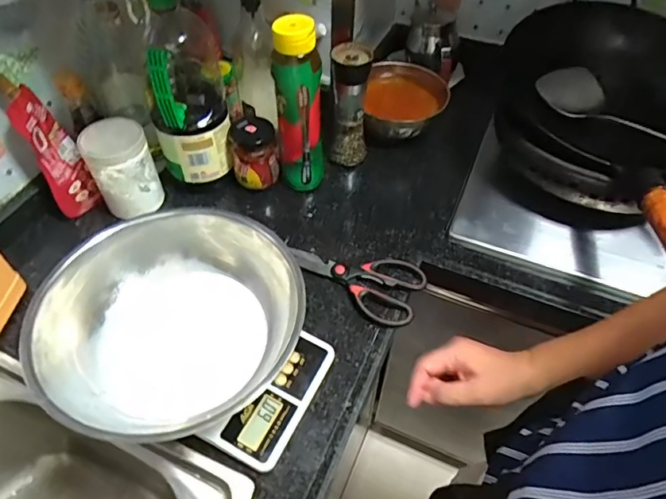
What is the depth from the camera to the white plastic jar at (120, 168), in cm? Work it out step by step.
Edge pixels: (103, 119), (136, 217)
Real span parallel to the image plane ≈ 14.6 cm
Span in the image = sqrt((136 - 103)^2 + (217 - 119)^2) = 103 px
Focal length ≈ 490 px
Depth = focal length * real span / span in the image = 490 * 14.6 / 103 = 69.5 cm
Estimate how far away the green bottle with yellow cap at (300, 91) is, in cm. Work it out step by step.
Edge pixels: (293, 13), (300, 191)
Real span parallel to the image plane ≈ 25.0 cm
Span in the image = sqrt((300 - 293)^2 + (191 - 13)^2) = 178 px
Depth = focal length * real span / span in the image = 490 * 25.0 / 178 = 68.8 cm
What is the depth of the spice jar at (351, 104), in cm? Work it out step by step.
Edge pixels: (351, 41), (349, 167)
Real span parallel to the image plane ≈ 19.2 cm
Span in the image = sqrt((351 - 349)^2 + (167 - 41)^2) = 126 px
Depth = focal length * real span / span in the image = 490 * 19.2 / 126 = 74.7 cm
